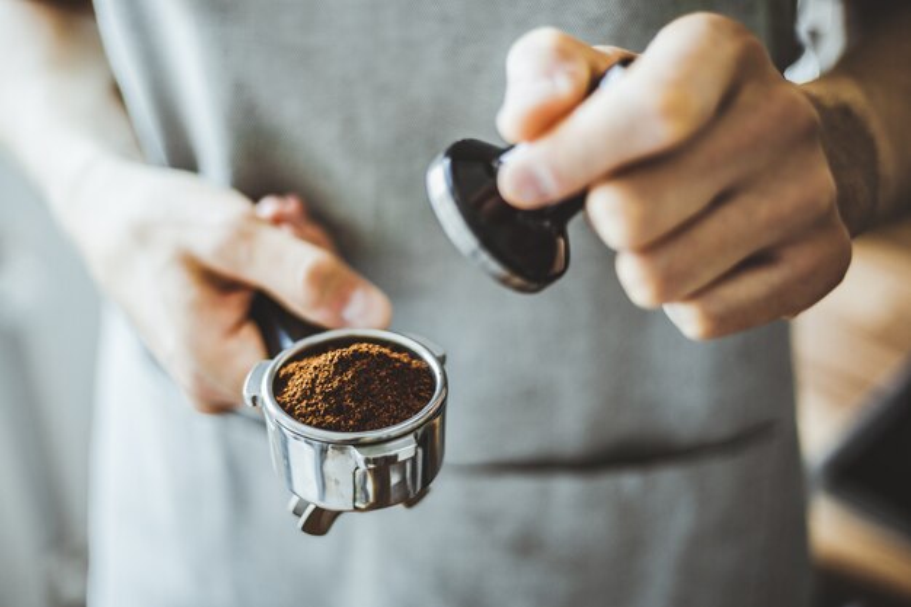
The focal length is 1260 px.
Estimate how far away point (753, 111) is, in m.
0.443
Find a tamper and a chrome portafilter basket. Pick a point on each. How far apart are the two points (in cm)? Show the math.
Tamper: at (499, 221), depth ≈ 45.6 cm
Chrome portafilter basket: at (351, 454), depth ≈ 41.5 cm
Gap across the image ≈ 9.4 cm
Depth gap = 45.6 - 41.5 = 4.1 cm
Distance = √(gap across the image² + depth gap²) = √(9.4² + 4.1²) = 10.3 cm
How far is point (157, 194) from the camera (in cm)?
59.8
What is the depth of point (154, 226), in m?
0.591
